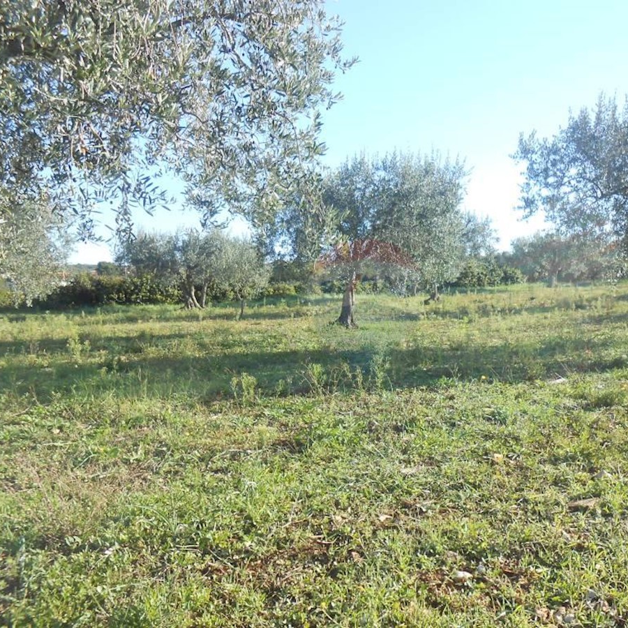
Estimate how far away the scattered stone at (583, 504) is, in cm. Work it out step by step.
Opposite edges: (567, 507), (600, 502)
True span: about 28.1 cm
Span in the image = sqrt((600 - 567)^2 + (507 - 502)^2) = 33 px
Focal length: about 440 px
Distance = focal length * true span / span in the image = 440 * 28.1 / 33 = 374.7 cm
